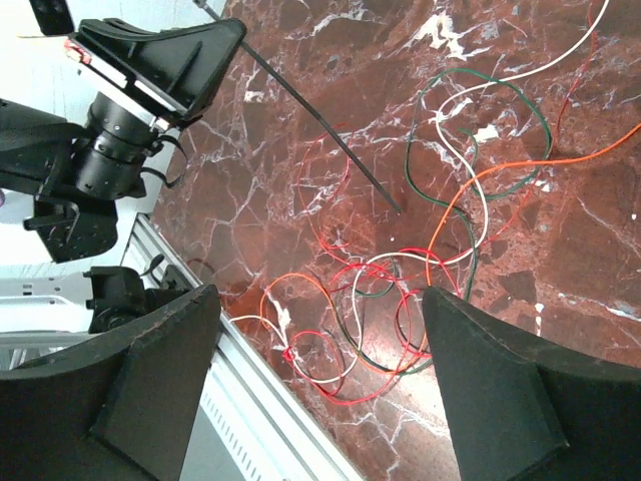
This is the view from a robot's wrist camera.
> Tell me the distance between the camera and the surface at x=381, y=307. No need to be exact.
375 millimeters.
> Camera distance of the surface at x=535, y=71? No need to be exact.
308 millimeters.
> What's the z-distance of the surface at x=256, y=252 from the camera? No need to be exact.
519 millimeters.
> Which of the surface at x=530, y=382 and the surface at x=453, y=384 is at the front, depth-wise?
The surface at x=530, y=382.
> Less than 350 millimeters between the lens and the surface at x=253, y=214?
No.
> The surface at x=381, y=307 to the surface at x=530, y=382, how far? No need to be exact.
309 millimeters.
